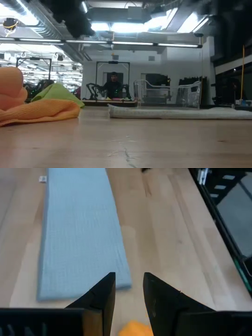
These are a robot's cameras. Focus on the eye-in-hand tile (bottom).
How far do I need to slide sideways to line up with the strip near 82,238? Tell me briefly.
For the strip near 82,238: 0.085 m left.
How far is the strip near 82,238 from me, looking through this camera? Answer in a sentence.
The camera is 0.331 m from the strip near 82,238.
